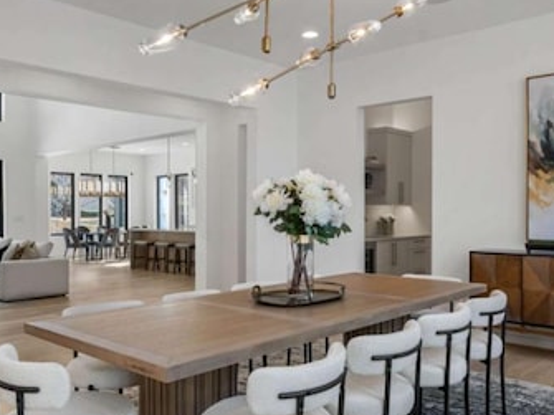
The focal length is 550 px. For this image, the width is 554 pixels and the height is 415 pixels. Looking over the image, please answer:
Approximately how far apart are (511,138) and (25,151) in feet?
33.1

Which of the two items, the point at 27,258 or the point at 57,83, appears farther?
the point at 27,258

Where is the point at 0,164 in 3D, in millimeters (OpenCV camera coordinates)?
(-5844, -908, 11542)

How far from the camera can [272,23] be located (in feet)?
17.5

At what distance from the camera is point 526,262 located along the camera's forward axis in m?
4.86

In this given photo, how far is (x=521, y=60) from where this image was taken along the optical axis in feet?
17.4

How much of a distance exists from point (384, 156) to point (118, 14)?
4732mm

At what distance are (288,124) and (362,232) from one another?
5.43 ft

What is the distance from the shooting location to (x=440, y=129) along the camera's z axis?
5.84 metres

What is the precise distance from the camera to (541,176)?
5.13 meters

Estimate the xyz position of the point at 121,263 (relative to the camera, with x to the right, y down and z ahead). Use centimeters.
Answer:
(-384, 139, 1355)

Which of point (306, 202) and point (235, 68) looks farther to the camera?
point (235, 68)

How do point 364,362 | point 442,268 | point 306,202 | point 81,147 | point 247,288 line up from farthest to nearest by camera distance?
point 81,147 → point 442,268 → point 247,288 → point 306,202 → point 364,362

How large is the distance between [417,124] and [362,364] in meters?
7.38

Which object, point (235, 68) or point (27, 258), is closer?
point (235, 68)

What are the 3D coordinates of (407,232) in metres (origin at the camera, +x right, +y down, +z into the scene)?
(2.07, 0.40, 8.91)

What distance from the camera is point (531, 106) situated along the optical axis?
205 inches

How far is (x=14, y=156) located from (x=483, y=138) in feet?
32.2

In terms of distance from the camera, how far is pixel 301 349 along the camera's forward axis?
16.3 ft

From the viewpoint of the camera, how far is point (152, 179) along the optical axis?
17.2 meters

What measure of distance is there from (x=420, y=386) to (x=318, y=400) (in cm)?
104

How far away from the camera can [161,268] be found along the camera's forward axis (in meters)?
12.0

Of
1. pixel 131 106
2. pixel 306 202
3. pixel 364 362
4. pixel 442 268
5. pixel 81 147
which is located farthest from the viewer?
pixel 81 147
